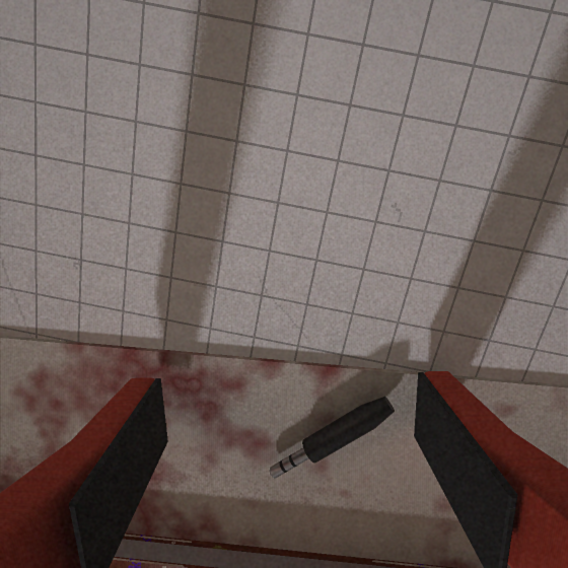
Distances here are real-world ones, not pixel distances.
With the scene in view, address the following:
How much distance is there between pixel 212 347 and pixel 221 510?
0.057 m

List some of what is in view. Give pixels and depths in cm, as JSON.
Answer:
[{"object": "plug", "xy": [337, 434], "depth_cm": 10.3}]

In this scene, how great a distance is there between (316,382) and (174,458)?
5.2 cm

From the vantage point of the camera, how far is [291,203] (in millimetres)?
94

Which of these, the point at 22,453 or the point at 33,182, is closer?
the point at 33,182

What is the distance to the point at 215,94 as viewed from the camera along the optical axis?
8.9cm

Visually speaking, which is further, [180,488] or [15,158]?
[180,488]

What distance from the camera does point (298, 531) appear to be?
12.2 cm

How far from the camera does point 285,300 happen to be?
0.102 m

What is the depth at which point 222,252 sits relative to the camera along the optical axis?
9.9 centimetres

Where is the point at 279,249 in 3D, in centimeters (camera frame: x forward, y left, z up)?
(9.8, 0.1, 0.9)

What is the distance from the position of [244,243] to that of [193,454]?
68mm

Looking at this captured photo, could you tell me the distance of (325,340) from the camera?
0.104 meters

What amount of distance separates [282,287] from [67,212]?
6.0 centimetres

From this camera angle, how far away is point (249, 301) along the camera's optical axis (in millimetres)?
102

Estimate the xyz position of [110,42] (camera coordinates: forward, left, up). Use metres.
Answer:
(0.087, 0.041, 0.056)

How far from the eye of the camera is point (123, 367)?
0.357 ft
